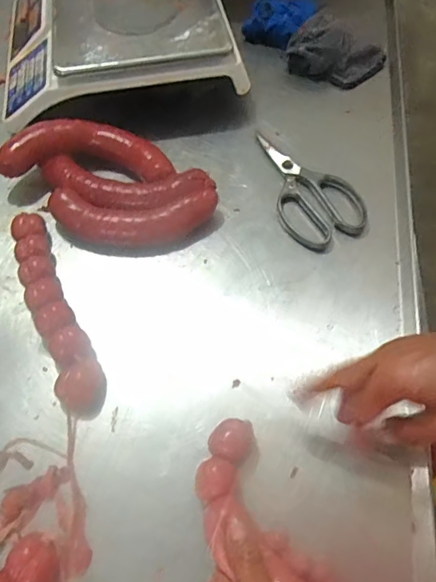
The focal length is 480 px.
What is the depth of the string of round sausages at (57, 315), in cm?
49.5
